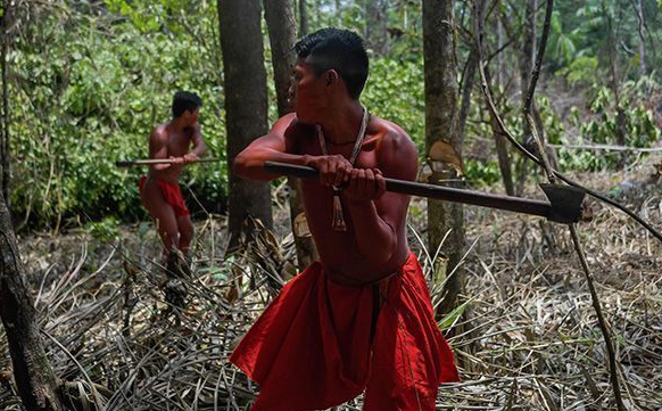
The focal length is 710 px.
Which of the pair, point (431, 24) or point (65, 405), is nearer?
point (65, 405)

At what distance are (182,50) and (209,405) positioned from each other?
7943 mm

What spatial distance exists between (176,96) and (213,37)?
4294 millimetres

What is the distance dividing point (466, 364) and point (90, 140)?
7173mm

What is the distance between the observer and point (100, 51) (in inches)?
381

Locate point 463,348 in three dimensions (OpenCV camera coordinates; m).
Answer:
(0.60, 0.65, 3.27)

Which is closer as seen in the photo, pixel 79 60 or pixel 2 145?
pixel 2 145

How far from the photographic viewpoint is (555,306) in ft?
13.0

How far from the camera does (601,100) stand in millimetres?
13611

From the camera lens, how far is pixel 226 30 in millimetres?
4934

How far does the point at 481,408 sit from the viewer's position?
282 centimetres

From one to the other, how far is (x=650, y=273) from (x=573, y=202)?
2998 mm

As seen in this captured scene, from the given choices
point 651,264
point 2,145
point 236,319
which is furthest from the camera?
point 2,145

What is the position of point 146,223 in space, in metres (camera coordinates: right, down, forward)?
(-2.26, 0.22, 8.65)

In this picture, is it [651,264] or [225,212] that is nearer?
[651,264]

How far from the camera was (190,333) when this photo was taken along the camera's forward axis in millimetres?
3144

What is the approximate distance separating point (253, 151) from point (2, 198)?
108 centimetres

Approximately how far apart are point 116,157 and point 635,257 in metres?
6.54

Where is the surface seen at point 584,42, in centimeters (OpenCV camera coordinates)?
(1014, -652, 2897)

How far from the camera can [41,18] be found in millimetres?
7768

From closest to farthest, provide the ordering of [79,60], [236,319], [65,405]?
1. [65,405]
2. [236,319]
3. [79,60]

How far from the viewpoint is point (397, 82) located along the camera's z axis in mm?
11233

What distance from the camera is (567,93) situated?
2225 cm
